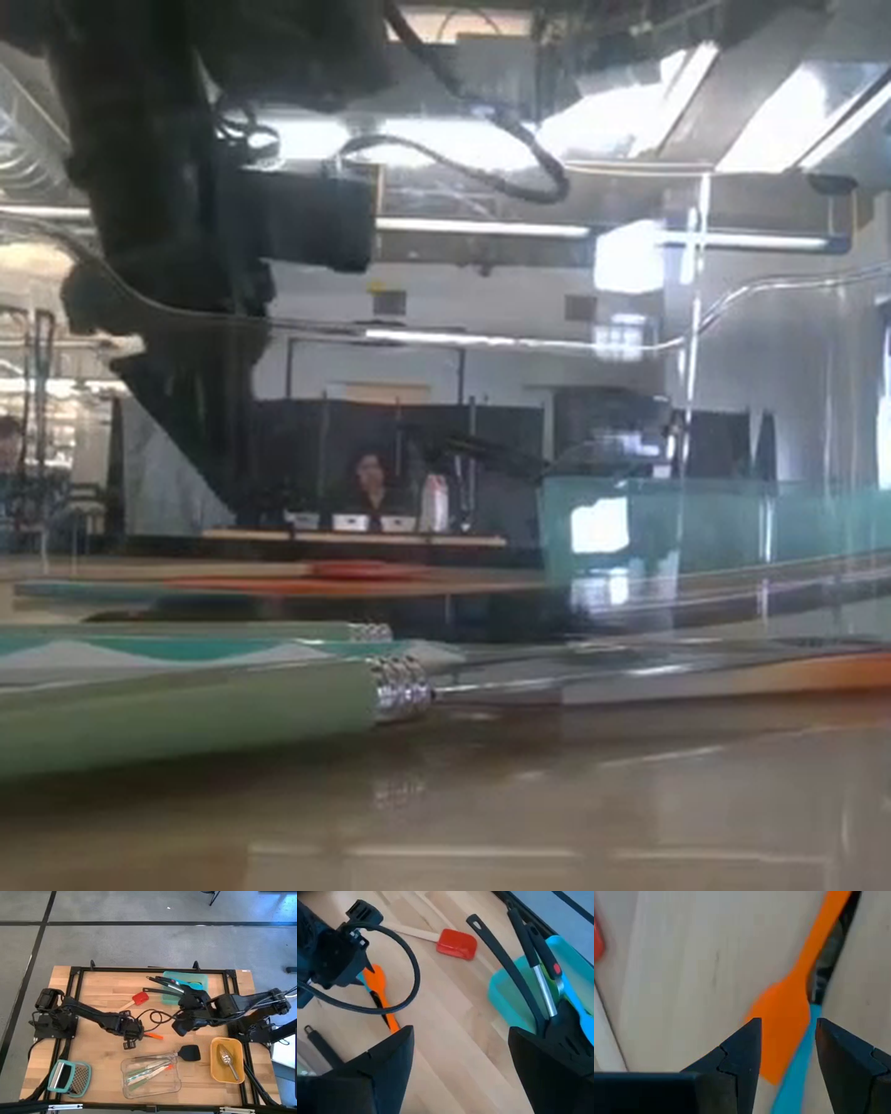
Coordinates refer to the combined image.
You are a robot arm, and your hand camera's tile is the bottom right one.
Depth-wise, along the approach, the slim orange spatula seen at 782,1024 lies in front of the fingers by 0.034 m.
